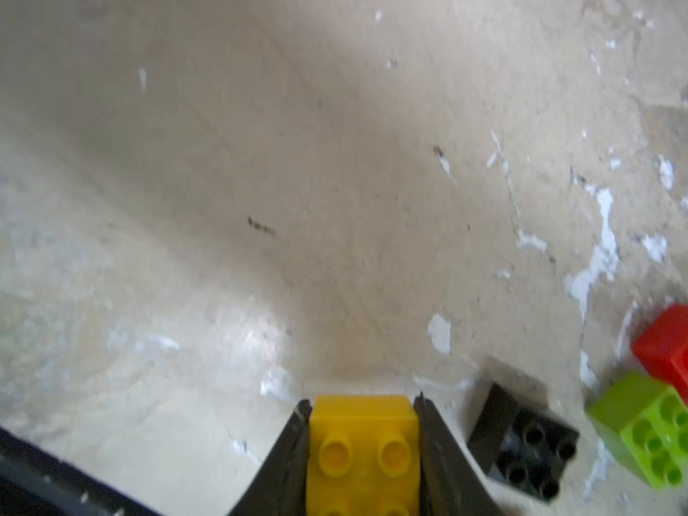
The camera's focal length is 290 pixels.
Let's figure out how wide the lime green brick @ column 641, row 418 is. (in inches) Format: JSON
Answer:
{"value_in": 1.5}
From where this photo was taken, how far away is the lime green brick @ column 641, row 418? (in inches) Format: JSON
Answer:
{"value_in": 4.9}
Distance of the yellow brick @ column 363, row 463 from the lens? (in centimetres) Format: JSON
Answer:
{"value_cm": 7.5}
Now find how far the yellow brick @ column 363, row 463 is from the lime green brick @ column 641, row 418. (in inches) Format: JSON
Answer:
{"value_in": 5.1}
